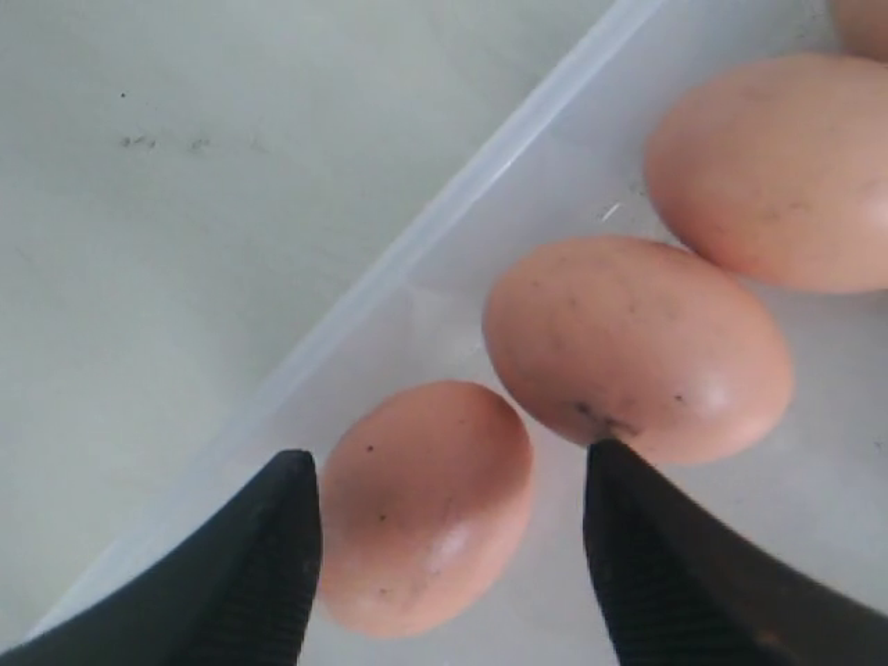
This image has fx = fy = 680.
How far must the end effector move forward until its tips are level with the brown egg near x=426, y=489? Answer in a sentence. Ignoring sideways offset, the brown egg near x=426, y=489 is ahead of the fingertips along the gripper's pointing direction by 0.009m.
